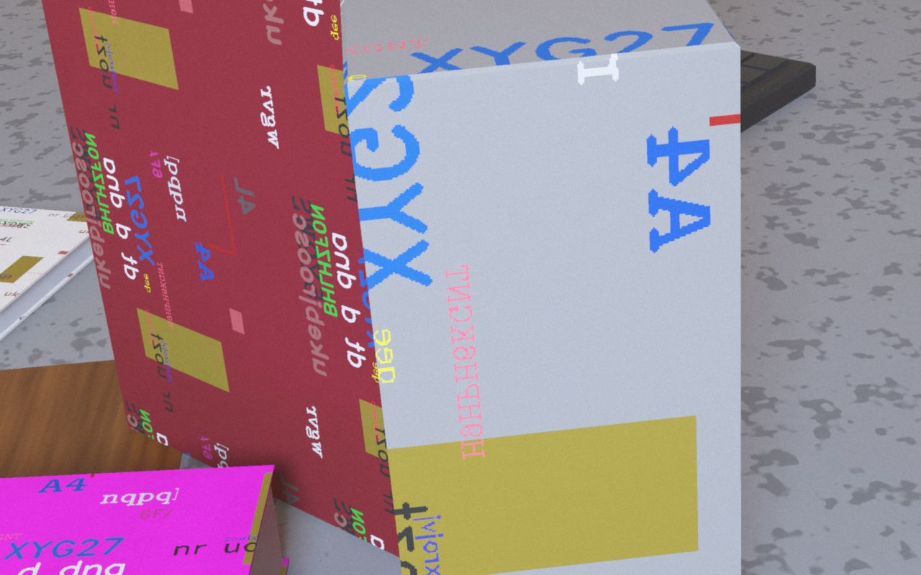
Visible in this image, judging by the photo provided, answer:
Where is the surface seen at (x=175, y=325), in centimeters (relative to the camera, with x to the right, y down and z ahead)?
(-8.9, 1.2, 51.5)

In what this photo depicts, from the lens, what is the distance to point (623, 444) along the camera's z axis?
31.7 cm

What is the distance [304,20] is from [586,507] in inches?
6.21

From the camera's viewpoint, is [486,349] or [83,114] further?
[83,114]

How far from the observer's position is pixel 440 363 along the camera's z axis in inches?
12.03

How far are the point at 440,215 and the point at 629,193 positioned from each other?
3.4 cm

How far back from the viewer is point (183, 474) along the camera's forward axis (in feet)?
1.547

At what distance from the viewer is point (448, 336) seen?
0.303 meters

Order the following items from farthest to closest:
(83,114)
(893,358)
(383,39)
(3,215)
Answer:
(3,215) → (893,358) → (83,114) → (383,39)

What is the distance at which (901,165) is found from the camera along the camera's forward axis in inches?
27.73

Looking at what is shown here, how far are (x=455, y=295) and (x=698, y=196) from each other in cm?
4.7

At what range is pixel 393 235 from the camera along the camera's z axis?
29.3 centimetres

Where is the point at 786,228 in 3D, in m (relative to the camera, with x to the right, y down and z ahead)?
(0.131, -0.024, 0.660)

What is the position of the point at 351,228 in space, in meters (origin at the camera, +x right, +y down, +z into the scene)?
(-0.029, -0.016, 0.437)

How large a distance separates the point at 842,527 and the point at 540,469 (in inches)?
7.61

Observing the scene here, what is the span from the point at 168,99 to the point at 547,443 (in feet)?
0.659

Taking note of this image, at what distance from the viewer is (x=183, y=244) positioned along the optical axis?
0.493 meters

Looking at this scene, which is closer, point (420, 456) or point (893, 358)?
point (420, 456)

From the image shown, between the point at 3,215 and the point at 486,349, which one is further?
the point at 3,215

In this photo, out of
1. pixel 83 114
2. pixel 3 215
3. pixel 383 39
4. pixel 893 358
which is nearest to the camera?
pixel 383 39

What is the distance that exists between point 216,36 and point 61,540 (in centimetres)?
14.3

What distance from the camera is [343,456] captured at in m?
0.482

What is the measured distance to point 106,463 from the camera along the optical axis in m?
0.543
